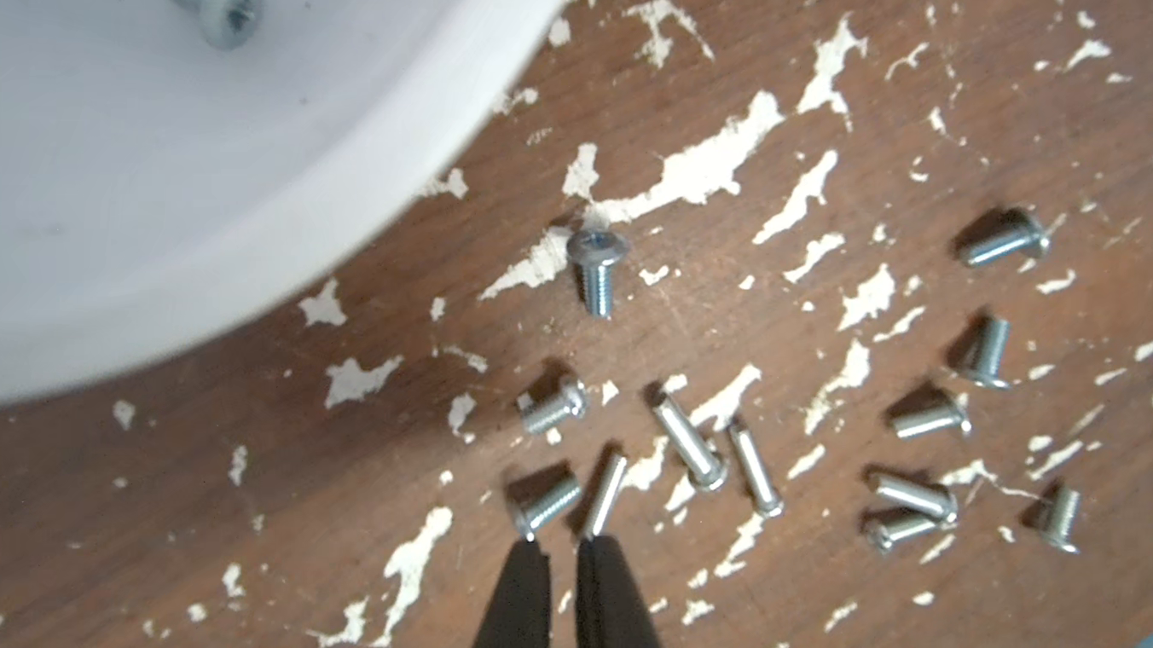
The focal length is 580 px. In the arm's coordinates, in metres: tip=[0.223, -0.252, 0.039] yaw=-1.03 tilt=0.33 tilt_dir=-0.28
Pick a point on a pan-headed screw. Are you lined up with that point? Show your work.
Pan-headed screw: at (703, 464)
Spot straight below the gripper: (523, 463)
Error right in the picture ≈ 0.039 m
Error up in the picture ≈ -0.003 m
Picture right, in the arm's axes = (cos(yaw), sin(yaw)) = (cos(-1.03), sin(-1.03)) = (0.515, -0.857)
Picture up, in the arm's axes = (-sin(yaw), cos(yaw)) = (0.857, 0.515)
Move = error right × picture right + error up × picture up = 0.039 × (0.515, -0.857) + (-0.003) × (0.857, 0.515) = (0.018, -0.035) m
New position = tip + move = (0.223, -0.252) + (0.018, -0.035) = (0.241, -0.287) m
Length of the move = √(0.018² + (-0.035)²) = 0.039 m
Lined up (within 0.02 m)? 0.039 ≥ 0.02, so no
